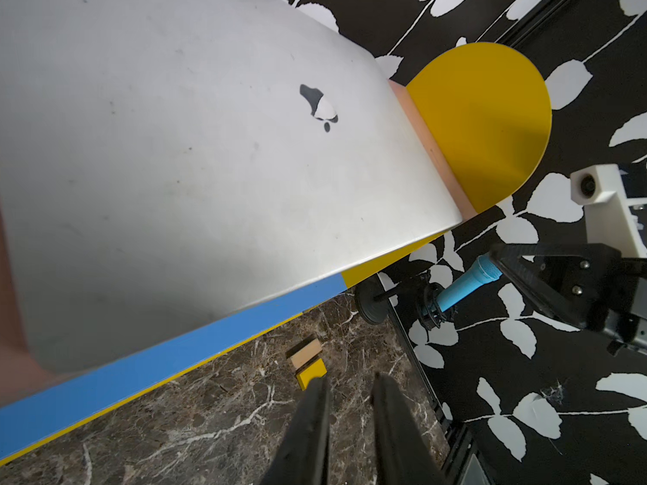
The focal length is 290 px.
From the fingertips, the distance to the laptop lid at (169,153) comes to 10.6 cm.
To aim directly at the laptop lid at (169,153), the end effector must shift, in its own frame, up.
